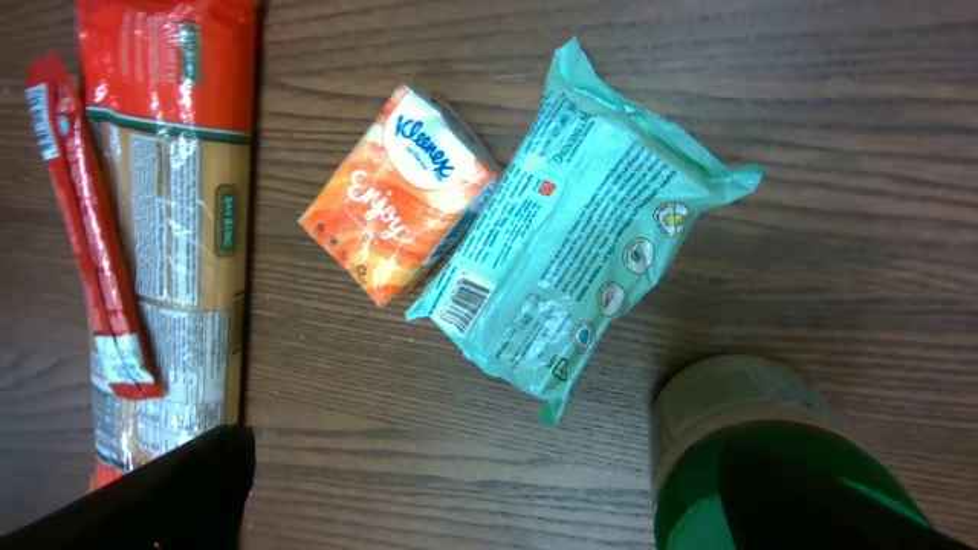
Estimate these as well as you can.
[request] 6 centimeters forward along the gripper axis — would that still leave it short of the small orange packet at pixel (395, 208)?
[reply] Yep.
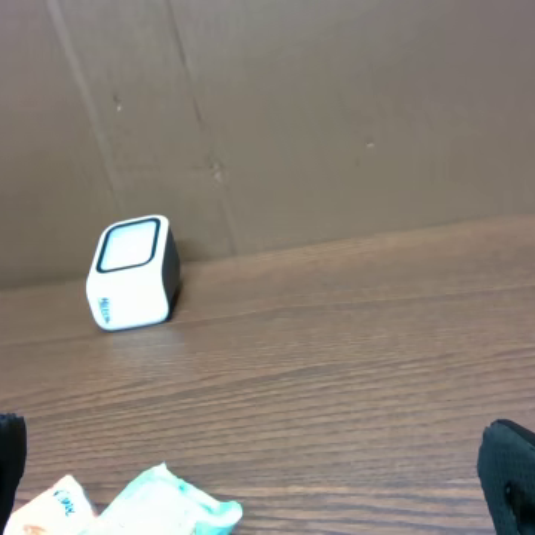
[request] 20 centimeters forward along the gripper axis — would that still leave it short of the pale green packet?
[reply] Nope.
